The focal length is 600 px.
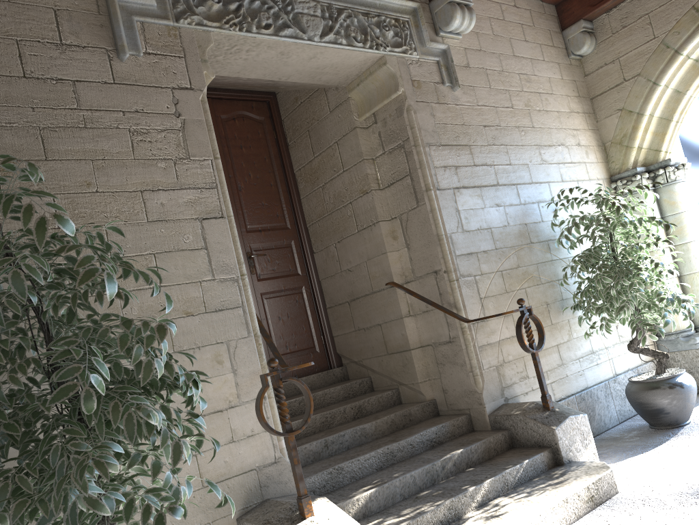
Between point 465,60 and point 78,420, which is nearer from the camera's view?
point 78,420

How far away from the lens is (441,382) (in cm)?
364

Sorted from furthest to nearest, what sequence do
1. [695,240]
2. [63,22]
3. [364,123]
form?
[695,240], [364,123], [63,22]

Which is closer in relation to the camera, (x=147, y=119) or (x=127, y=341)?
(x=127, y=341)

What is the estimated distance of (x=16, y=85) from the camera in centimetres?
229

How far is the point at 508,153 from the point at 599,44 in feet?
4.86

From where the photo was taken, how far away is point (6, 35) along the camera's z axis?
2306 millimetres

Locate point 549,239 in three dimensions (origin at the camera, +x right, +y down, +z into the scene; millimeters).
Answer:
(1349, -345, 4085)

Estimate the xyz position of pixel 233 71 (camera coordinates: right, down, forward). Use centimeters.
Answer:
(-63, -119, 328)

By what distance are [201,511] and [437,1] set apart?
3.23 metres

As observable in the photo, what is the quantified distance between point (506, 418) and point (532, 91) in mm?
2408

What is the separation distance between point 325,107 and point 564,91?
6.23 feet

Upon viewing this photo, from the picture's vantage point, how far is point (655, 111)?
449 centimetres

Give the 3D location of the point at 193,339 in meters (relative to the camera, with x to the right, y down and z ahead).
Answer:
(-0.64, 0.20, 2.49)

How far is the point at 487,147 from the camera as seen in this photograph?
3.90 m

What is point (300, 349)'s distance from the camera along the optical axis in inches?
164

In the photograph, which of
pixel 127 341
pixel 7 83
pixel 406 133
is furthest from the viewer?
pixel 406 133

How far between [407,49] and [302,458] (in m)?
2.42

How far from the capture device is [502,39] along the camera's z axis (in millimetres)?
4248

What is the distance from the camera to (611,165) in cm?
473

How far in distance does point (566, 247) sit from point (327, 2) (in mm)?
2241

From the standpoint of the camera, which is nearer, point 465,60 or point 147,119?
point 147,119

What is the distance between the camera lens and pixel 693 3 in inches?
163
